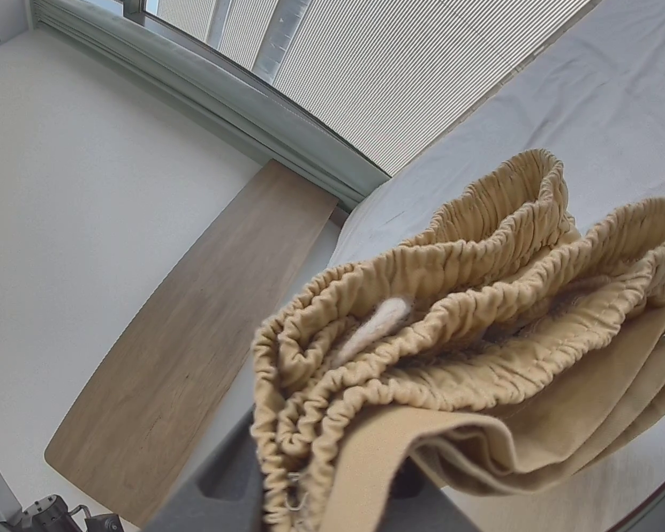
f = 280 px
Which sits further from the lens, the spot at (163, 290) or the spot at (243, 110)? Use a full sentence. In this photo, of the spot at (243, 110) and the spot at (163, 290), the more distant one is the spot at (243, 110).
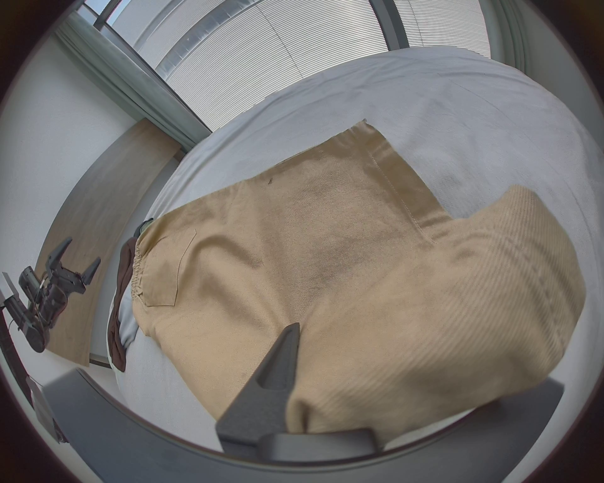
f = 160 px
Which sits further from the lens, the spot at (243, 176) or the spot at (320, 246)? Use a full sentence. In this photo, of the spot at (320, 246) and the spot at (243, 176), the more distant one is the spot at (243, 176).
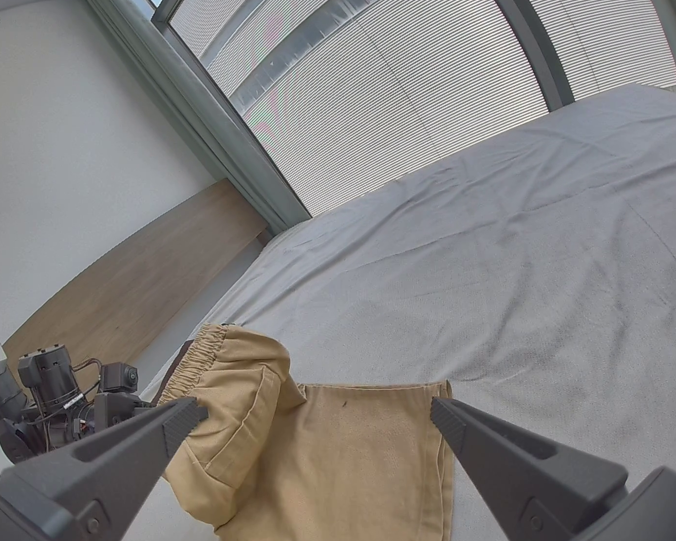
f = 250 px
Which sits further from the lens, the spot at (294, 458) or the spot at (487, 89)? Use a full sentence. In this photo, of the spot at (487, 89) and the spot at (294, 458), the more distant one is the spot at (487, 89).
